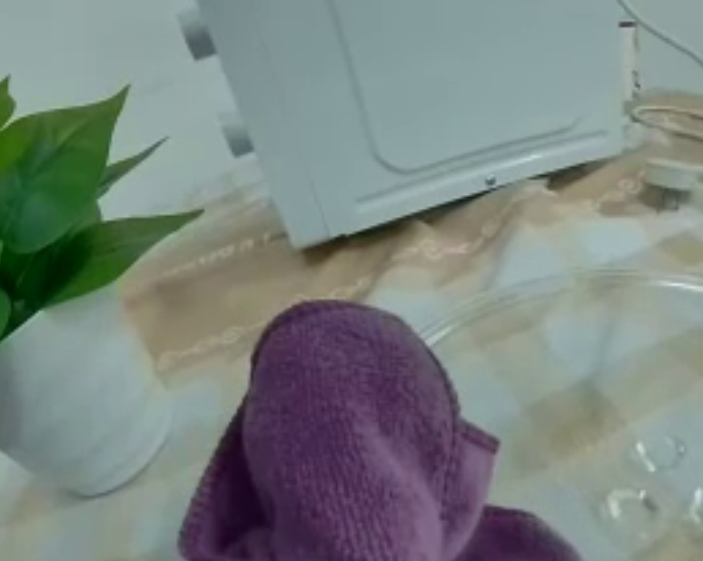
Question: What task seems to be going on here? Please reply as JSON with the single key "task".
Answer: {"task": "wiping or cleaning with a cloth"}

Question: What's the depth of the spot at pixel [292, 317] in this frame, in millimetres?
Answer: 103

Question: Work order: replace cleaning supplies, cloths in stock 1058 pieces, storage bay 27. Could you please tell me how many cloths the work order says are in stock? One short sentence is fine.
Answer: The work order says there are 1058 pieces in stock.

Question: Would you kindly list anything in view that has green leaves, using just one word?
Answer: Plant

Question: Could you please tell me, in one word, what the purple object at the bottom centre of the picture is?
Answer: Cloth

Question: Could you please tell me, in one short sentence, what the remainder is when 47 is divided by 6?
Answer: The remainder is 5.

Question: How far is the crumpled purple cloth at [333, 556] from where the picture was taken, in millimetres?
Answer: 64

